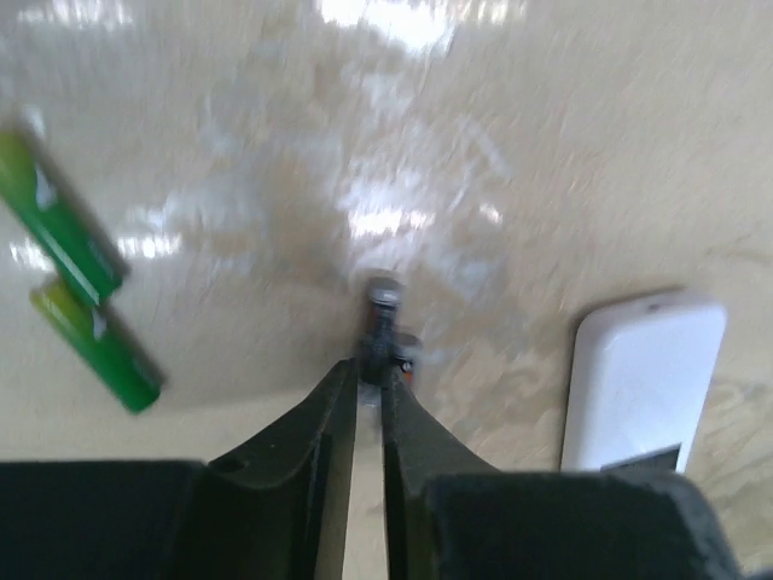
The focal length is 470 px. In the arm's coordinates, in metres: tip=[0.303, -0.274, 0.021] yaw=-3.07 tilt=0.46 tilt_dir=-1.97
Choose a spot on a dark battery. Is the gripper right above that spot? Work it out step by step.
Dark battery: at (384, 317)
Spot straight below the gripper: (367, 370)
Gap right in the image ~ 0.005 m
Gap up in the image ~ 0.018 m
Image right, in the arm's axes = (cos(yaw), sin(yaw)) = (cos(-3.07), sin(-3.07)) = (-0.997, -0.072)
Image up, in the arm's axes = (-sin(yaw), cos(yaw)) = (0.072, -0.997)
Move = gap right * image right + gap up * image up = 0.005 * (-0.997, -0.072) + 0.018 * (0.072, -0.997) = (-0.004, -0.018) m
Target = tip + move = (0.303, -0.274) + (-0.004, -0.018) = (0.299, -0.292) m
Distance to move = sqrt((-0.004)**2 + (-0.018)**2) = 0.018 m
Lined up (within 0.02 m)? 0.018 < 0.02, so yes
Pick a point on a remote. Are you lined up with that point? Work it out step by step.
Remote: at (640, 381)
Spot straight below the gripper: (367, 370)
Gap right in the image ~ 0.097 m
Gap up in the image ~ -0.013 m
Image right, in the arm's axes = (cos(yaw), sin(yaw)) = (cos(-3.07), sin(-3.07)) = (-0.997, -0.072)
Image up, in the arm's axes = (-sin(yaw), cos(yaw)) = (0.072, -0.997)
Move = gap right * image right + gap up * image up = 0.097 * (-0.997, -0.072) + (-0.013) * (0.072, -0.997) = (-0.098, 0.006) m
Target = tip + move = (0.303, -0.274) + (-0.098, 0.006) = (0.205, -0.268) m
Distance to move = sqrt((-0.098)**2 + 0.006**2) = 0.098 m
Lined up (within 0.02 m)? 0.098 >= 0.02, so no
